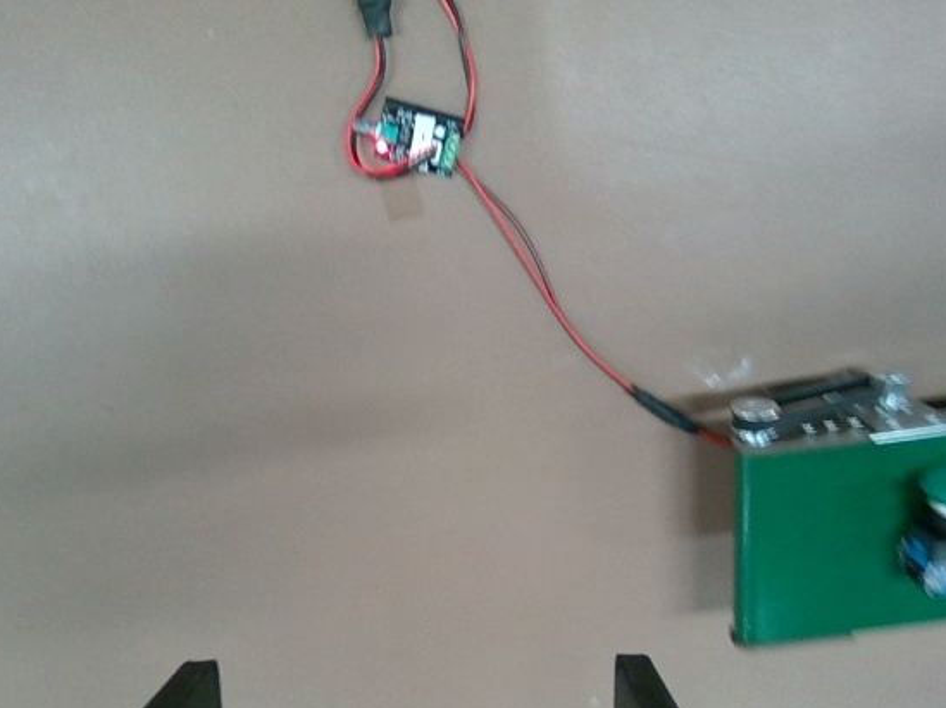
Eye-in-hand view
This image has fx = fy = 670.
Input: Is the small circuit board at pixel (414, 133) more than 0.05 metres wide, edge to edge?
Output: no
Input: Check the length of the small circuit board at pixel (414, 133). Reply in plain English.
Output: The real-world length of the small circuit board at pixel (414, 133) comes to approximately 5.0 centimetres.
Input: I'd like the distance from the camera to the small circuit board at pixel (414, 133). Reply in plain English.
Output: The small circuit board at pixel (414, 133) lies at roughly 40.0 centimetres from the camera.
